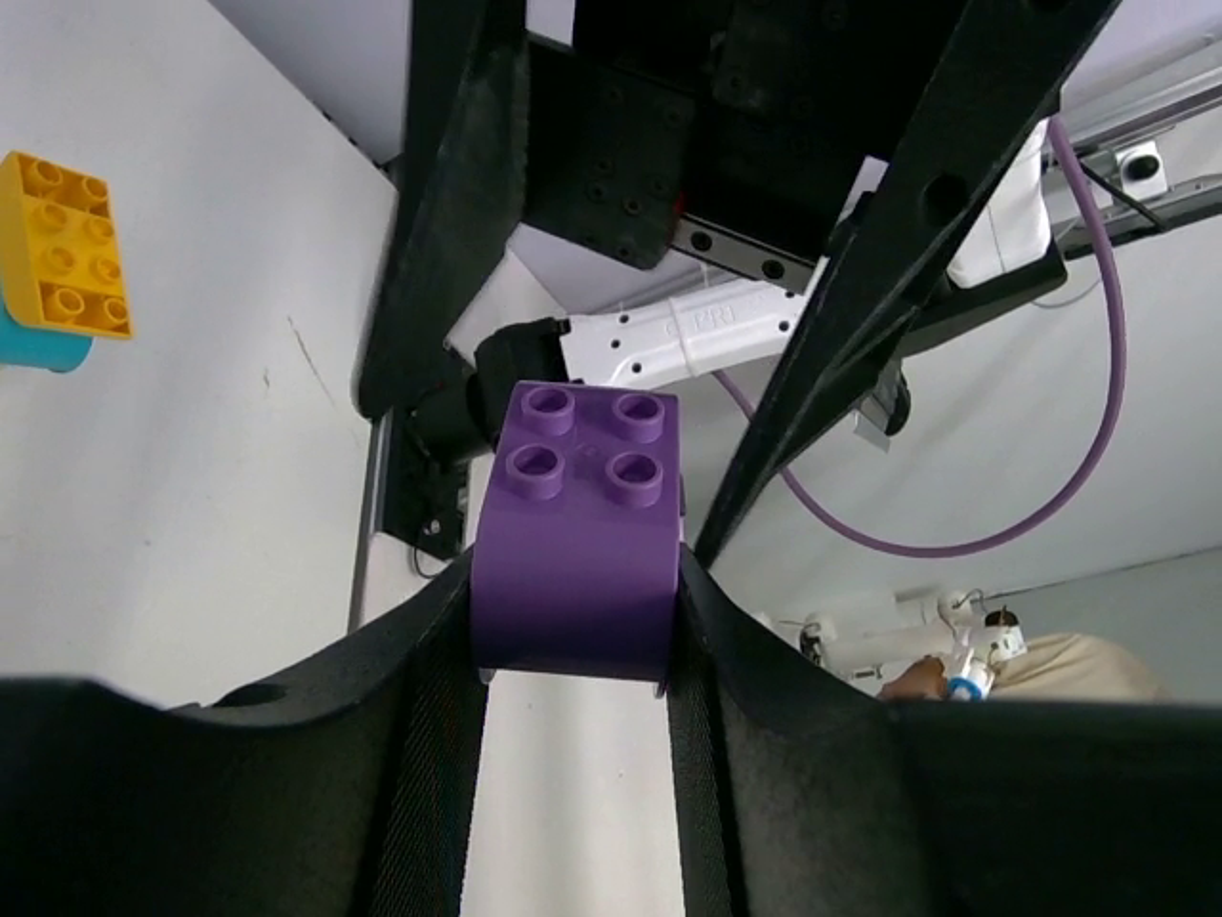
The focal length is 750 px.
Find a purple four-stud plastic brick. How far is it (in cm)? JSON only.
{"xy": [573, 545], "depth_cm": 11.1}
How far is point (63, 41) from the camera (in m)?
0.415
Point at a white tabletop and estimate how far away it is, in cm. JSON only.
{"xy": [189, 495], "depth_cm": 40.1}
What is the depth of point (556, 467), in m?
0.116
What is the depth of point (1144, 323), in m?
1.181
